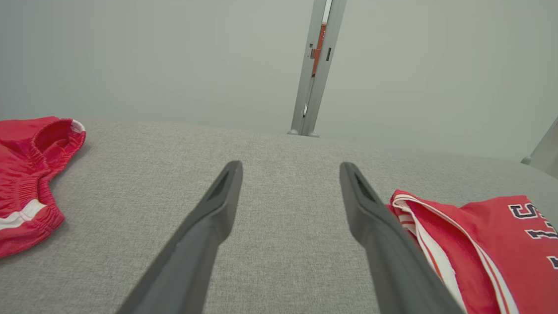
Give the depth of the spot at (174,146) relative to the camera. No need to be exact. Answer in a sentence.
It's 36 cm away.

Need to know how much deeper the spot at (67,101) is than the spot at (68,271). No need to be exact. Tell me briefly.
Roughly 50 cm.

Which is further off, the spot at (377,97) or the spot at (273,252)? Answer in a sentence.
The spot at (377,97) is further.

Camera-to-spot at (446,96) range? No need to be exact. Tell me briefly.
77 cm, roughly.

